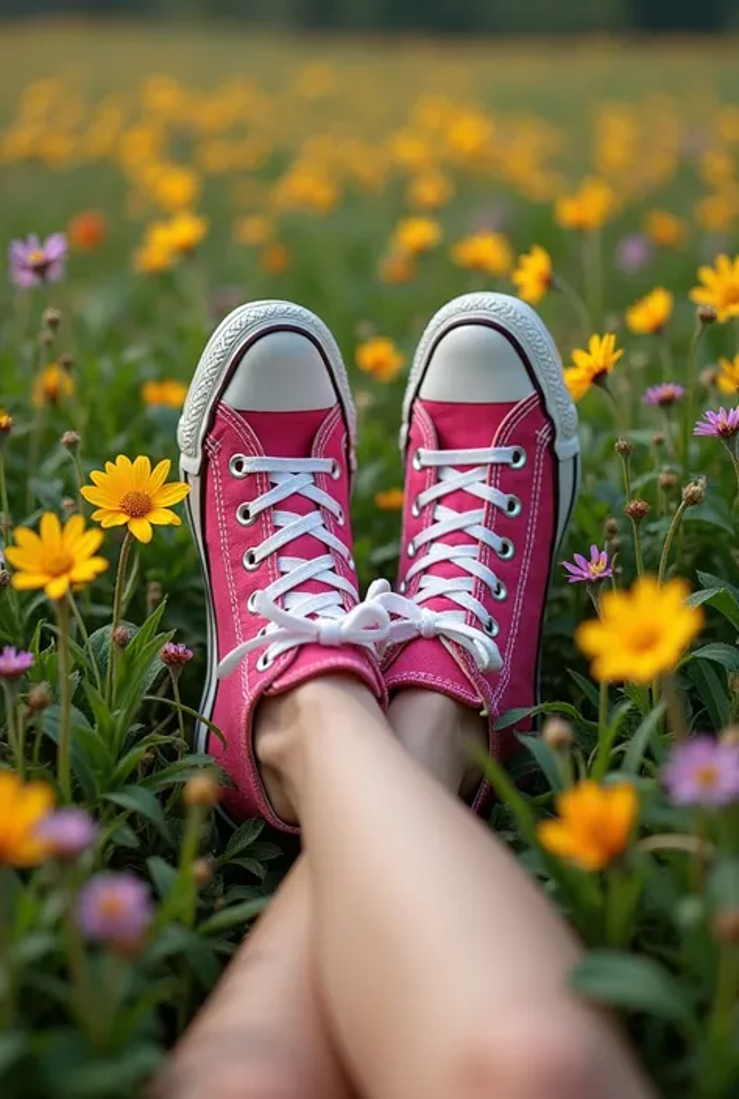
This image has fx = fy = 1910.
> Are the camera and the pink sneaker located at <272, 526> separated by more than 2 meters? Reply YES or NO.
NO.
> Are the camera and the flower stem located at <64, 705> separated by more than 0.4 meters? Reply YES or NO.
YES.
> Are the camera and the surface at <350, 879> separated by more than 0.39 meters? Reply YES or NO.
YES.
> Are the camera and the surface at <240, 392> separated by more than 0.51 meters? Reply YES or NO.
YES.
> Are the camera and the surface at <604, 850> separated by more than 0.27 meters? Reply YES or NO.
YES.
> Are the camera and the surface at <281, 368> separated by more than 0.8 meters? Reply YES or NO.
YES.
